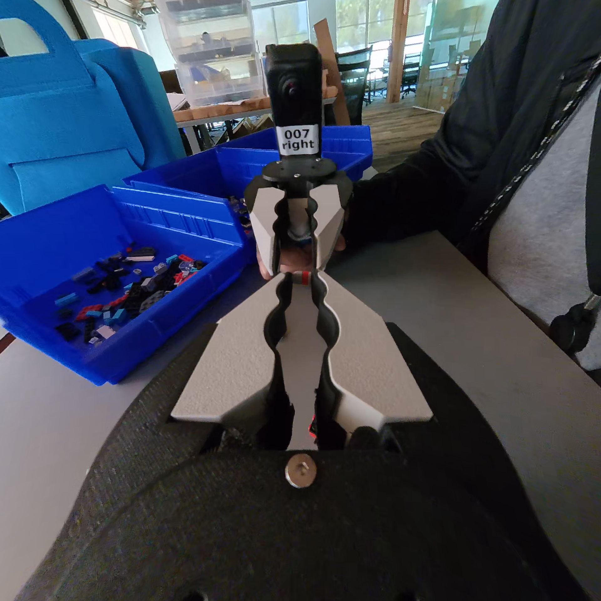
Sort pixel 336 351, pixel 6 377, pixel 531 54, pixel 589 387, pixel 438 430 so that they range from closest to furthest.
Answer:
pixel 438 430 → pixel 336 351 → pixel 589 387 → pixel 531 54 → pixel 6 377

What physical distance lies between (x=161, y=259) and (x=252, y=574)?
0.442 meters

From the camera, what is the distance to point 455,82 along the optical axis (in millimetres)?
4215

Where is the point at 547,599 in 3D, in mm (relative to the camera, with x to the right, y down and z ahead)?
(36, 44, 37)

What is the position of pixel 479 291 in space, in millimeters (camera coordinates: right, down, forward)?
(200, -10, 282)

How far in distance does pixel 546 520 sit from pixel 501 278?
22.4 cm

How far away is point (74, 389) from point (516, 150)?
0.485m

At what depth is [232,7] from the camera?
1.184 meters

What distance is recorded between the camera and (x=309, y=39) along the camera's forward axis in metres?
4.868

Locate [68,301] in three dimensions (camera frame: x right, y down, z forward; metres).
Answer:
(-0.317, 0.002, 0.344)

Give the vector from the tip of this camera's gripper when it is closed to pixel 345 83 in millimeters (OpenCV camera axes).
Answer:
(332, -1579, 1701)

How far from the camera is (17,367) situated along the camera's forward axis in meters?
0.275

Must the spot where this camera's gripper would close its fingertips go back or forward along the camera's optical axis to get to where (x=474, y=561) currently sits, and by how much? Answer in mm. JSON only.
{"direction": "back", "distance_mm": 113}

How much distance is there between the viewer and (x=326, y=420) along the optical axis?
0.187 m

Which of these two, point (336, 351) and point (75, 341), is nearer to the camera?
point (336, 351)

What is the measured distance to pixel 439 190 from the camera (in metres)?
0.353

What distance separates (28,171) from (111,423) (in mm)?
495

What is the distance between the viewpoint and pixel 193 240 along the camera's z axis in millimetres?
360

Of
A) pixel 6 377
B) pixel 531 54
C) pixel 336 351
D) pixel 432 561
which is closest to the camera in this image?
pixel 432 561

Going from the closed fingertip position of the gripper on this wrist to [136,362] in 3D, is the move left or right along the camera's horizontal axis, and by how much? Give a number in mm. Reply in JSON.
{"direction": "left", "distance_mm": 161}

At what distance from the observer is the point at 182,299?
25.7 cm

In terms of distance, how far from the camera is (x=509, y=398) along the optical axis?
0.194m

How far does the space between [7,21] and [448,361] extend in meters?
7.116

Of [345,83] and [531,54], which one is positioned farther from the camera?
[345,83]

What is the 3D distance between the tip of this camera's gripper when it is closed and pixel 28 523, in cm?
24.7

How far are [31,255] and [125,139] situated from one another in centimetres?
24.2

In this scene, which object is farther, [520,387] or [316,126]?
[316,126]
